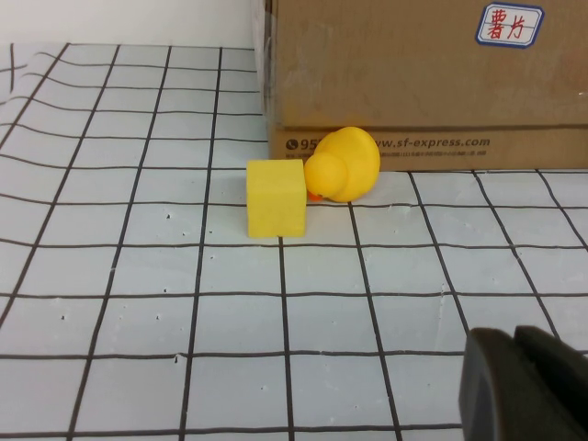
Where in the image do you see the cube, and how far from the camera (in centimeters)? 276,197, 34 cm
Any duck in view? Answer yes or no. yes
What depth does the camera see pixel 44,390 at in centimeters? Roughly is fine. 27 cm
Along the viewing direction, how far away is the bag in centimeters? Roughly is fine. I don't see the bag anywhere in the frame.
